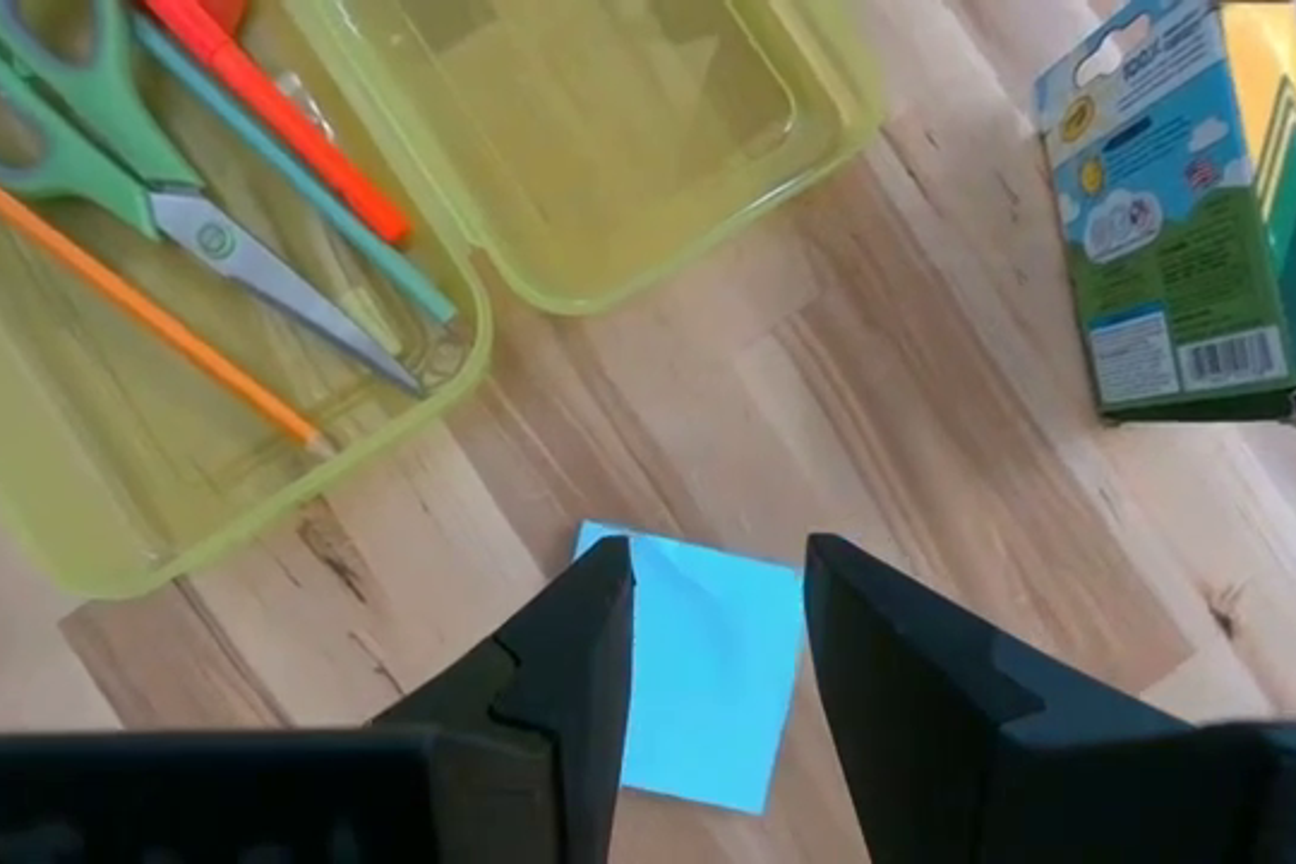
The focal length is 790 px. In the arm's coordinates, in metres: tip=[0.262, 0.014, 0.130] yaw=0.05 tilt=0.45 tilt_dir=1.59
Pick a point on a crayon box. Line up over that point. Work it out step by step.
Crayon box: at (1206, 202)
Spot straight below the gripper: (675, 534)
Gap right in the picture ≈ 0.137 m
Gap up in the picture ≈ 0.088 m
Picture right, in the arm's axes = (cos(yaw), sin(yaw)) = (cos(0.05), sin(0.05)) = (0.999, 0.050)
Picture up, in the arm's axes = (-sin(yaw), cos(yaw)) = (-0.050, 0.999)
Move = gap right · picture right + gap up · picture up = 0.137 · (0.999, 0.050) + 0.088 · (-0.050, 0.999) = (0.132, 0.095) m
Target = tip + move = (0.262, 0.014) + (0.132, 0.095) = (0.394, 0.109) m
Length of the move = √(0.132² + 0.095²) = 0.163 m
Lined up already (within 0.02 m)? 0.163 ≥ 0.02, so no
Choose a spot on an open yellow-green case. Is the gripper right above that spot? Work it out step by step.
Open yellow-green case: at (188, 457)
Spot straight below the gripper: (675, 534)
Gap right in the picture ≈ -0.153 m
Gap up in the picture ≈ 0.024 m
Picture right, in the arm's axes = (cos(yaw), sin(yaw)) = (cos(0.05), sin(0.05)) = (0.999, 0.050)
Picture up, in the arm's axes = (-sin(yaw), cos(yaw)) = (-0.050, 0.999)
Move = gap right · picture right + gap up · picture up = -0.153 · (0.999, 0.050) + 0.024 · (-0.050, 0.999) = (-0.154, 0.016) m
Target = tip + move = (0.262, 0.014) + (-0.154, 0.016) = (0.108, 0.030) m
Length of the move = √((-0.154)² + 0.016²) = 0.155 m
Lined up (within 0.02 m)? 0.155 ≥ 0.02, so no
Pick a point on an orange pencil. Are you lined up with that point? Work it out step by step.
Orange pencil: at (102, 277)
Spot straight below the gripper: (675, 534)
Gap right in the picture ≈ -0.175 m
Gap up in the picture ≈ 0.077 m
Picture right, in the arm's axes = (cos(yaw), sin(yaw)) = (cos(0.05), sin(0.05)) = (0.999, 0.050)
Picture up, in the arm's axes = (-sin(yaw), cos(yaw)) = (-0.050, 0.999)
Move = gap right · picture right + gap up · picture up = -0.175 · (0.999, 0.050) + 0.077 · (-0.050, 0.999) = (-0.179, 0.068) m
Target = tip + move = (0.262, 0.014) + (-0.179, 0.068) = (0.083, 0.082) m
Length of the move = √((-0.179)² + 0.068²) = 0.191 m
Lined up (within 0.02 m)? 0.191 ≥ 0.02, so no
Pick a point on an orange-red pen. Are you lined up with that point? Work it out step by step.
Orange-red pen: at (330, 162)
Spot straight below the gripper: (675, 534)
Gap right in the picture ≈ -0.107 m
Gap up in the picture ≈ 0.115 m
Picture right, in the arm's axes = (cos(yaw), sin(yaw)) = (cos(0.05), sin(0.05)) = (0.999, 0.050)
Picture up, in the arm's axes = (-sin(yaw), cos(yaw)) = (-0.050, 0.999)
Move = gap right · picture right + gap up · picture up = -0.107 · (0.999, 0.050) + 0.115 · (-0.050, 0.999) = (-0.113, 0.110) m
Target = tip + move = (0.262, 0.014) + (-0.113, 0.110) = (0.149, 0.124) m
Length of the move = √((-0.113)² + 0.110²) = 0.158 m
Lined up (within 0.02 m)? 0.158 ≥ 0.02, so no
